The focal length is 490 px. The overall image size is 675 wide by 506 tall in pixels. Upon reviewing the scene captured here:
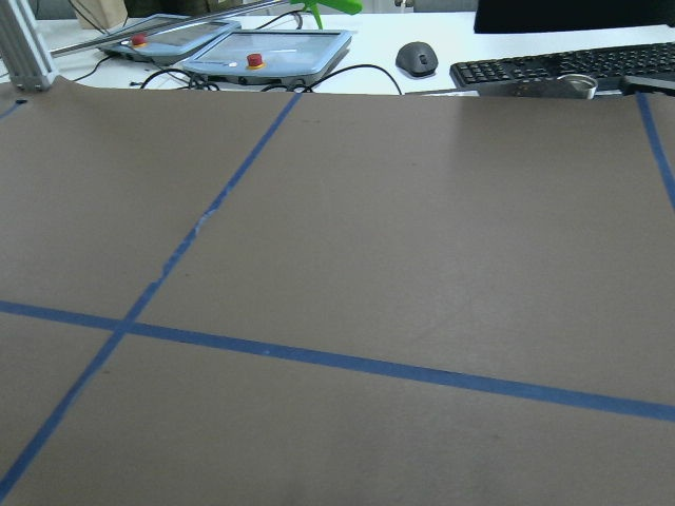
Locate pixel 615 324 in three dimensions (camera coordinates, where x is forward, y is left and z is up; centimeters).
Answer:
(32.2, -18.3, -4.8)

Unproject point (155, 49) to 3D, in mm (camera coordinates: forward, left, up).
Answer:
(1039, 391, 432)

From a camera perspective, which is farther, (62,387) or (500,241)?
(500,241)

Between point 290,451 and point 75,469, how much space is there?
12.4cm

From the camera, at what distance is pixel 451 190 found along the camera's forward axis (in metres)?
0.449

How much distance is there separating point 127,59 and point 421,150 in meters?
0.870

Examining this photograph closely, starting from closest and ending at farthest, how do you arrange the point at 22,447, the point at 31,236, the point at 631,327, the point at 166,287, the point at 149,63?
the point at 22,447 → the point at 631,327 → the point at 166,287 → the point at 31,236 → the point at 149,63

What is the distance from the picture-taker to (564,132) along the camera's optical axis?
510 millimetres

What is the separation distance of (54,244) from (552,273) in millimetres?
421

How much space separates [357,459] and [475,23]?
580mm

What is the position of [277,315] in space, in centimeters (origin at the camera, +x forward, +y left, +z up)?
(35.2, 4.4, -4.6)

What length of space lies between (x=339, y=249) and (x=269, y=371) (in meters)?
0.124

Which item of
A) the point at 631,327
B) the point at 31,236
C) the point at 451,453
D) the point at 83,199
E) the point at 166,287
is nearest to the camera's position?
the point at 451,453

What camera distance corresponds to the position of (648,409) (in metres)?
0.276

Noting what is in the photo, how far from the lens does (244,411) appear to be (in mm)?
296

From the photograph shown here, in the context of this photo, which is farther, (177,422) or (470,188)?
(470,188)

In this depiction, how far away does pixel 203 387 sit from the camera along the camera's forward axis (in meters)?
0.311

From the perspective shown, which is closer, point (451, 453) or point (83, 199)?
point (451, 453)

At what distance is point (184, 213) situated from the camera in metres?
0.457

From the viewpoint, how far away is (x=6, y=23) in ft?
2.109

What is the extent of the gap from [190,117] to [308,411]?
0.444m

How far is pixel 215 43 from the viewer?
1038 mm

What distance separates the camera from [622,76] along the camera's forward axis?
76.4cm
